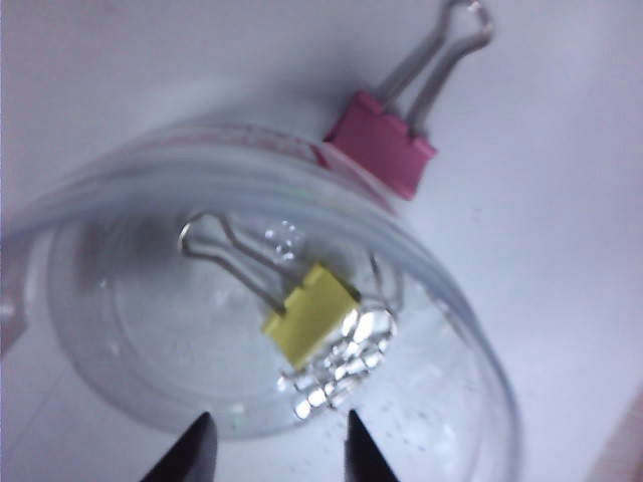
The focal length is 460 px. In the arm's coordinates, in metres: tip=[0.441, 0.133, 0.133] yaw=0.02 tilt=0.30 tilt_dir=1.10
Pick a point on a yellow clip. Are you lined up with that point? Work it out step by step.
Yellow clip: pixel (317, 305)
Spot straight below the gripper: (279, 337)
Gap right in the picture ≈ 0.010 m
Gap up in the picture ≈ 0.010 m
Picture right, in the arm's axes = (cos(yaw), sin(yaw)) = (cos(0.02), sin(0.02)) = (1.000, 0.020)
Picture up, in the arm's axes = (-sin(yaw), cos(yaw)) = (-0.020, 1.000)
Move = gap right × picture right + gap up × picture up = 0.010 × (1.000, 0.020) + 0.010 × (-0.020, 1.000) = (0.010, 0.010) m
New position = tip + move = (0.441, 0.133) + (0.010, 0.010) = (0.451, 0.143) m
Distance to move = √(0.010² + 0.010²) = 0.014 m
Lined up (within 0.02 m)? 0.014 < 0.02, so yes
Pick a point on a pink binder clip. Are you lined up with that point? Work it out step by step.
Pink binder clip: pixel (389, 146)
Spot straight below the gripper: (279, 337)
Gap right in the picture ≈ 0.028 m
Gap up in the picture ≈ 0.053 m
Picture right, in the arm's axes = (cos(yaw), sin(yaw)) = (cos(0.02), sin(0.02)) = (1.000, 0.020)
Picture up, in the arm's axes = (-sin(yaw), cos(yaw)) = (-0.020, 1.000)
Move = gap right × picture right + gap up × picture up = 0.028 × (1.000, 0.020) + 0.053 × (-0.020, 1.000) = (0.027, 0.054) m
New position = tip + move = (0.441, 0.133) + (0.027, 0.054) = (0.468, 0.187) m
Distance to move = √(0.027² + 0.054²) = 0.060 m
Lined up (within 0.02 m)? 0.060 ≥ 0.02, so no
